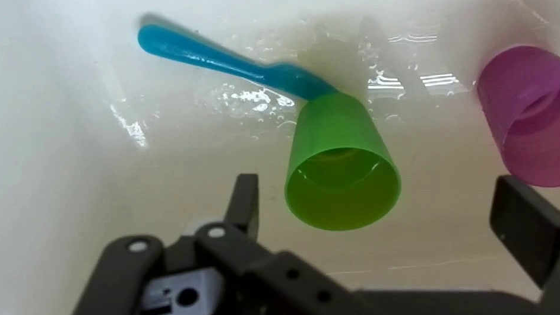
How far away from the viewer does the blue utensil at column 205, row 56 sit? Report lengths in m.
approx. 0.317 metres
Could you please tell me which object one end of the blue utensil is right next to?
The green cup.
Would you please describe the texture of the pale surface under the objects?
Smooth and glossy, with shiny reflections.
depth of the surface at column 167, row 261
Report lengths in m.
approx. 0.111 metres
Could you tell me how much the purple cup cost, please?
Sorry, I can't tell from a photo.
